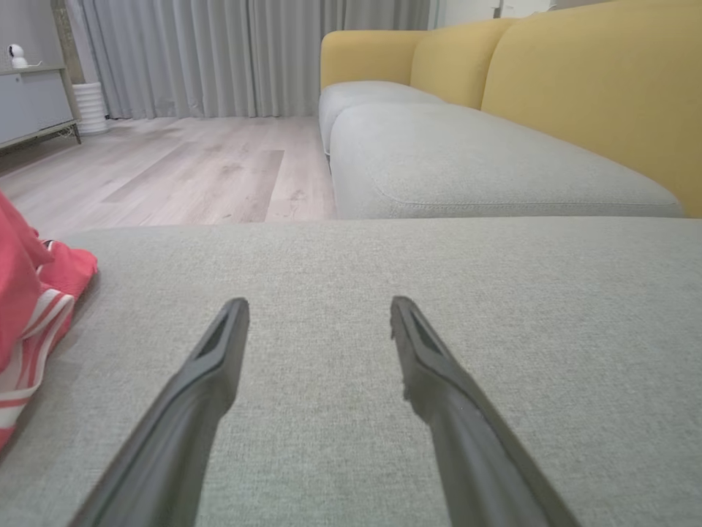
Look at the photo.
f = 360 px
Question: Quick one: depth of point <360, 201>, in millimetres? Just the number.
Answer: 712

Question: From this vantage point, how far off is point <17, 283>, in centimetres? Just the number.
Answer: 15.1

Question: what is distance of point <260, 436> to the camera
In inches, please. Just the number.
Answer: 6.5

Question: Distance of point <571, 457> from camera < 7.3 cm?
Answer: no

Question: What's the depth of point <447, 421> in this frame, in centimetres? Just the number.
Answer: 7.3

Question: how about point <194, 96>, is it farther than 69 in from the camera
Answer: yes

